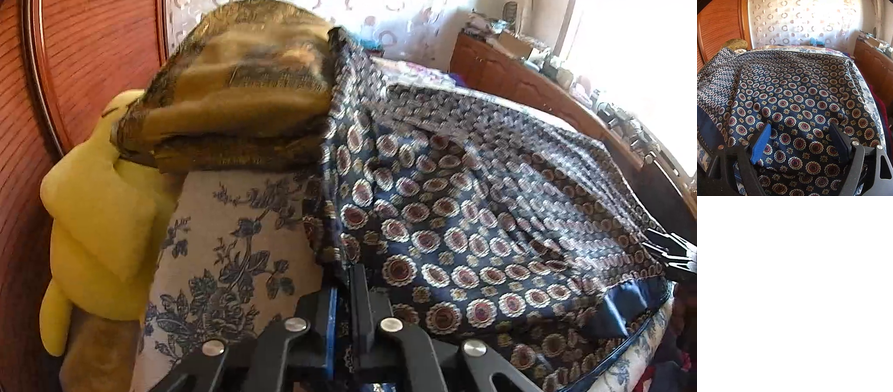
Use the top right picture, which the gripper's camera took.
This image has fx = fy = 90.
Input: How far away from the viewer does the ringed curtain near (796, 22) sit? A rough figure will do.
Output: 148 centimetres
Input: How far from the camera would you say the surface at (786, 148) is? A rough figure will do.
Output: 10 centimetres
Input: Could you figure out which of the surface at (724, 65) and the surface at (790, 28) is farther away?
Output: the surface at (790, 28)
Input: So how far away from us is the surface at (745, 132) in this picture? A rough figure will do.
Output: 10 centimetres
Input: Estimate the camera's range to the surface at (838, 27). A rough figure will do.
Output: 134 centimetres
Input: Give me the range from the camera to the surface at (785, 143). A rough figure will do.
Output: 10 centimetres
